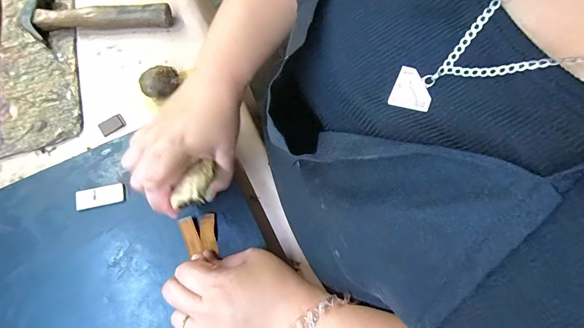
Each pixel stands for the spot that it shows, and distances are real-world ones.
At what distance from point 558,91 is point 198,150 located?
0.858 feet

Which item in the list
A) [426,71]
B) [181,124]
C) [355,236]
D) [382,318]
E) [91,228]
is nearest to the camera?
[426,71]

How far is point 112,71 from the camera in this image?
17.34 inches

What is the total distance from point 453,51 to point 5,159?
19.01 inches

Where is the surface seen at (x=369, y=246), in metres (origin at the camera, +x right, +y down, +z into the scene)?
(0.043, 0.046, 0.180)

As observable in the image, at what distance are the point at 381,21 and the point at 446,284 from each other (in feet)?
0.43

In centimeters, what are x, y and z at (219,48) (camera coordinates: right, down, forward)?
(-7.1, -11.4, 31.7)

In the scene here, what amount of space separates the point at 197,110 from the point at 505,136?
25.2 cm

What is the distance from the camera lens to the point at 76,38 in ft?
1.49

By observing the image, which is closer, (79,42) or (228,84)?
(228,84)

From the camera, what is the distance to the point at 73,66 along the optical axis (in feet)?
1.43

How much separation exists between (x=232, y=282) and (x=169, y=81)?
0.885 ft

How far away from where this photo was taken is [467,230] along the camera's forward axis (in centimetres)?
13.4

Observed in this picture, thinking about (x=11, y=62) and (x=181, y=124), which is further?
(x=11, y=62)

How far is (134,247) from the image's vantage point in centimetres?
33.2

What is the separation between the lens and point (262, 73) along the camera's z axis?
0.35m

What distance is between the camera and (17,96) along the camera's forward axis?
41.8 centimetres

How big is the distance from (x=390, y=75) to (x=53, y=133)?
415 millimetres

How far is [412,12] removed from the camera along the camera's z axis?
159 millimetres

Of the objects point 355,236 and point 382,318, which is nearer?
point 355,236

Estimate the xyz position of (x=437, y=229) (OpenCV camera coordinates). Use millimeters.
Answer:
(65, 29, 144)

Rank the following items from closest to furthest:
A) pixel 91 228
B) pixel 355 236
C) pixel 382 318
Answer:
pixel 355 236 < pixel 382 318 < pixel 91 228

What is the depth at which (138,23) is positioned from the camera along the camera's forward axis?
45.5 centimetres
